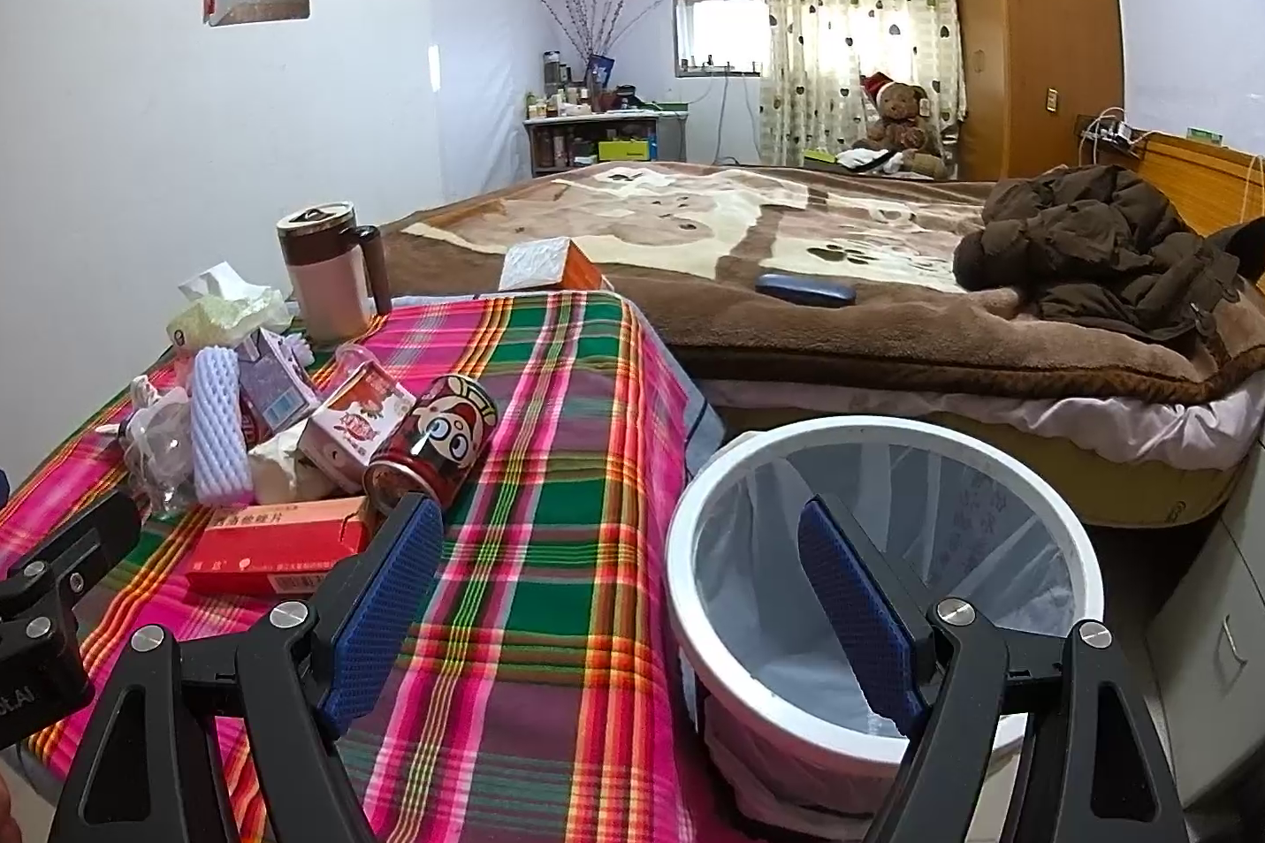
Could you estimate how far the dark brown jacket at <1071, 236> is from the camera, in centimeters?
Around 59.1 centimeters.
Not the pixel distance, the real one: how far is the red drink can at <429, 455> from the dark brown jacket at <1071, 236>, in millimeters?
They're about 882 millimeters apart.
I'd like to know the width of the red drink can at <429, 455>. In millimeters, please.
Around 45 millimeters, I'd say.
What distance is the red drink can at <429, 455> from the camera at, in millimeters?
Roughly 264 millimeters.
